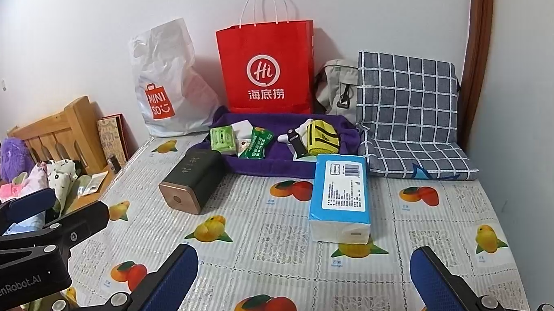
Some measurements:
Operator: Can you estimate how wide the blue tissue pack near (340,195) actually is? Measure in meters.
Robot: ~0.09 meters
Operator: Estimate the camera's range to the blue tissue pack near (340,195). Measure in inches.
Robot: ~15 inches
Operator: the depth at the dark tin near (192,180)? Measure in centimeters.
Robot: ~41 centimeters
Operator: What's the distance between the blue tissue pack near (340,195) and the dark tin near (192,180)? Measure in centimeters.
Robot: ~26 centimeters
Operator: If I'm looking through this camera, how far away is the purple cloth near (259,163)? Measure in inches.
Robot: ~19 inches
